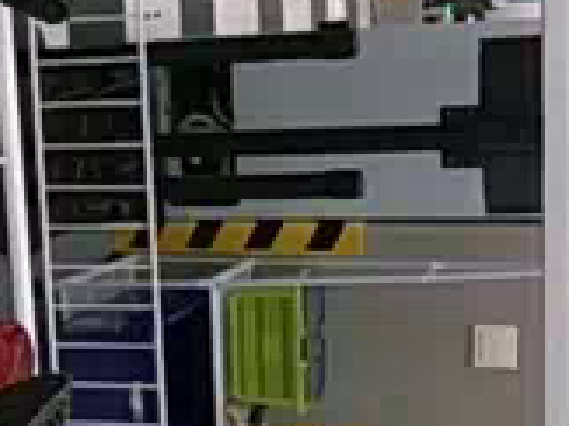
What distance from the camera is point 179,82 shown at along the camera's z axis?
7.609ft

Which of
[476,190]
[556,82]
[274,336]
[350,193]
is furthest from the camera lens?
[476,190]

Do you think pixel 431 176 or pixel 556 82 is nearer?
pixel 556 82

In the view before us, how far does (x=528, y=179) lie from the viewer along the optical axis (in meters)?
1.345

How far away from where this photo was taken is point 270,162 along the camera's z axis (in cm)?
227.8

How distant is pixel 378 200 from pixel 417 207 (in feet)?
0.367

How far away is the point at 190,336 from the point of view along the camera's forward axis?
1975 millimetres

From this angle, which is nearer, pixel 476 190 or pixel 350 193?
pixel 350 193

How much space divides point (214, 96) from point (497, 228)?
918 mm

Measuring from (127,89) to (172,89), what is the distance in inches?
11.64

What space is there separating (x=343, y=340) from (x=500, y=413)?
1.611 feet

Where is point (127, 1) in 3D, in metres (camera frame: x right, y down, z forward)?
(-0.439, -0.601, 2.191)

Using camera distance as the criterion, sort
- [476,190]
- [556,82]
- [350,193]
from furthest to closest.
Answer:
[476,190]
[350,193]
[556,82]

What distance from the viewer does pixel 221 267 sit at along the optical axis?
2.202m

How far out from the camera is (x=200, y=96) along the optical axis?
2304 mm

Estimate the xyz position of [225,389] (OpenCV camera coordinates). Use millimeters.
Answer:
(-145, 448, 1960)

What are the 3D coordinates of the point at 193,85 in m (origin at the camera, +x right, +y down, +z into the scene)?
(-0.265, -0.383, 2.307)

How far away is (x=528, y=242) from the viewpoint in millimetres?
2026

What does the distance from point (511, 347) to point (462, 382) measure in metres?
0.174

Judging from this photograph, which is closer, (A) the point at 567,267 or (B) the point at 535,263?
(A) the point at 567,267

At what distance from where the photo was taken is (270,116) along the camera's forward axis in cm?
224.7

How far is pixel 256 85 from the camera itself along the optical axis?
2257 mm

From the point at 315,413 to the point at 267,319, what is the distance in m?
0.492
